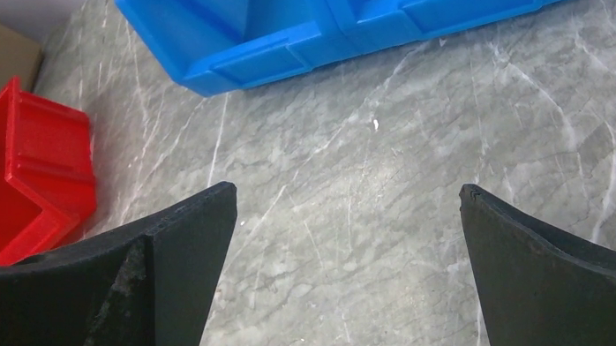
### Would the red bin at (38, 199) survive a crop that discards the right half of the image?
Yes.

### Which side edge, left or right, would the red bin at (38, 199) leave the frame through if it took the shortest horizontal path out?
Left.

